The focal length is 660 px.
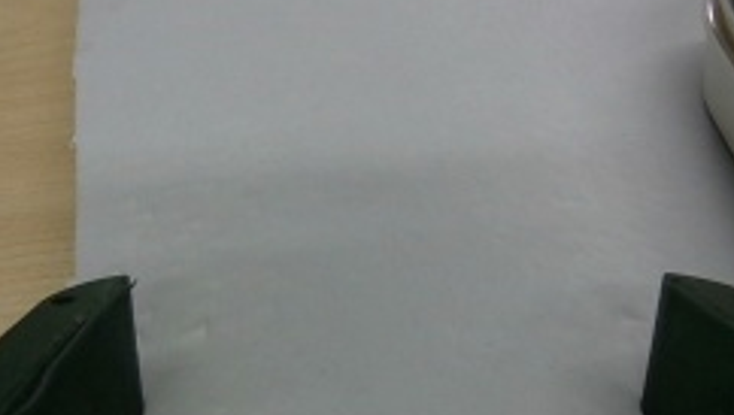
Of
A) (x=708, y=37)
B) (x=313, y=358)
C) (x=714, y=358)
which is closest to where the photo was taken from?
(x=714, y=358)

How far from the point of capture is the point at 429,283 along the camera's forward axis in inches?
4.53

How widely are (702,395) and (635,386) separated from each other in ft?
0.091

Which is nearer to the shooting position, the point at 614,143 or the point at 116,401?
the point at 116,401

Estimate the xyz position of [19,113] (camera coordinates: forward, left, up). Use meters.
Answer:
(0.161, 0.085, 0.023)

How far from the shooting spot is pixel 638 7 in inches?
6.36

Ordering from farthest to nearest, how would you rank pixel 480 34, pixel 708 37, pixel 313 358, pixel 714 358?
pixel 480 34 > pixel 708 37 > pixel 313 358 > pixel 714 358

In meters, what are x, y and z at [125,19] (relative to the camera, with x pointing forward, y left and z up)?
(0.156, 0.056, 0.044)

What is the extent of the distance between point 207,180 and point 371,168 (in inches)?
1.26

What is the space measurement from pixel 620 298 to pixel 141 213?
8.8 centimetres

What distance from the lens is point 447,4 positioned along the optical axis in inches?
6.34

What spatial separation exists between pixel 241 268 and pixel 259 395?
24 millimetres

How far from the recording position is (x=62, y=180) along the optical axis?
14.8 centimetres

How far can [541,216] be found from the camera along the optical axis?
12.4 centimetres

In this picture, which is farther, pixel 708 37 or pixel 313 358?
pixel 708 37

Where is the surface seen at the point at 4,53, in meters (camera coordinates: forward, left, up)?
(0.174, 0.096, 0.041)

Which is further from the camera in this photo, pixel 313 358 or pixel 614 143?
pixel 614 143

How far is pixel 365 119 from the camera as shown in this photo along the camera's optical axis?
0.138 metres

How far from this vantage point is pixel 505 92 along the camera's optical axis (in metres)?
0.143

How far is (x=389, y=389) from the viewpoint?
103 mm

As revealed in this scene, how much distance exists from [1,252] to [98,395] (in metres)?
0.077

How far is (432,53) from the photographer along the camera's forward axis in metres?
0.151
